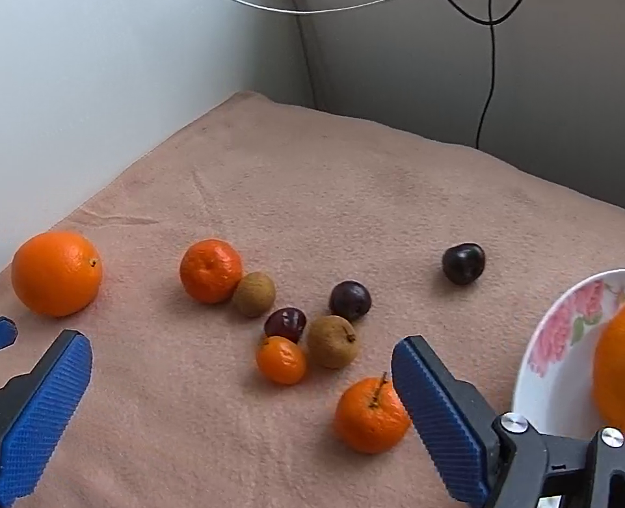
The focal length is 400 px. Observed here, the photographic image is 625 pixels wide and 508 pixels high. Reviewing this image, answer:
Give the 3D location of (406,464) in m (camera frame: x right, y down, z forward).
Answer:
(0.050, 0.104, 0.176)

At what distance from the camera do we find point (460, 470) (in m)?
0.073

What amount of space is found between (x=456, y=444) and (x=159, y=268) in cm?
25.8

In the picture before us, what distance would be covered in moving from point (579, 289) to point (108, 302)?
0.311 m

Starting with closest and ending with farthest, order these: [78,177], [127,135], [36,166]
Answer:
[36,166] → [78,177] → [127,135]

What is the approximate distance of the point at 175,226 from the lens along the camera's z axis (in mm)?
315

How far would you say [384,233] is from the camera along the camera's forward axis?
279 millimetres

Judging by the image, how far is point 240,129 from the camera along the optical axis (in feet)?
1.310

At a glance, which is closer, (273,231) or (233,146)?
(273,231)

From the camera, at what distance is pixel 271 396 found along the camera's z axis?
0.210m

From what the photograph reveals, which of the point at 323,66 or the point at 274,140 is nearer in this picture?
the point at 274,140

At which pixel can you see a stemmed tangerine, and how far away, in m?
(370, 415), 0.170 m

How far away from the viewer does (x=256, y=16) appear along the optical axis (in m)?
0.431

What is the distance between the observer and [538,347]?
0.574 feet

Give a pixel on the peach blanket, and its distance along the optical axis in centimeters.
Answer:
(250, 181), 33.9 centimeters

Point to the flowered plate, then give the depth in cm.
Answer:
(555, 331), 18.1 cm

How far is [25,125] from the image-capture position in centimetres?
26.1

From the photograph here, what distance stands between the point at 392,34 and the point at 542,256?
0.324m

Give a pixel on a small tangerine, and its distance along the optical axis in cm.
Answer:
(282,360), 20.6 cm

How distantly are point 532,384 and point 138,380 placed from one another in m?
0.222

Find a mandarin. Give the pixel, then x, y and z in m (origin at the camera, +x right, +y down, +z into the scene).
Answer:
[211, 270], at (-0.063, 0.011, 0.244)

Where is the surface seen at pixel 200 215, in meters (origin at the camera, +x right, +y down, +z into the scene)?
(-0.091, -0.031, 0.319)
